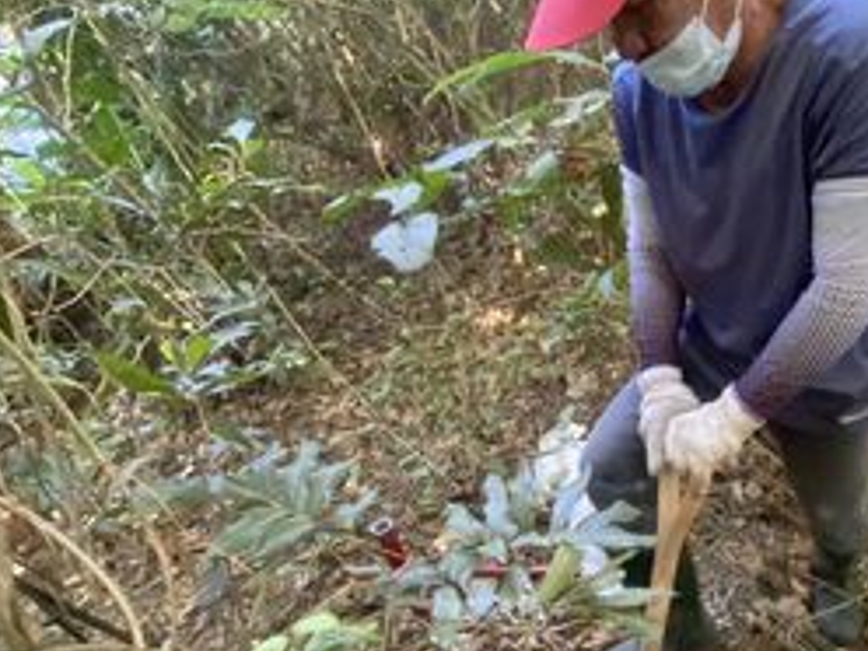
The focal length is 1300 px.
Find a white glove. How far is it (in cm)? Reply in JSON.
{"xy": [659, 411], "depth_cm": 144.8}
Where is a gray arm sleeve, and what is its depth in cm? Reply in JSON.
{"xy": [834, 285], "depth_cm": 129.0}
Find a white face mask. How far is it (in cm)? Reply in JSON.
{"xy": [694, 50], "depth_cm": 123.7}
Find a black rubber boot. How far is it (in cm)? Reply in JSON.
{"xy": [677, 638], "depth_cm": 162.6}
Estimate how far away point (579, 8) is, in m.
1.181
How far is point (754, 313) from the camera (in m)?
1.438
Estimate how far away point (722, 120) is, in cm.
129.9
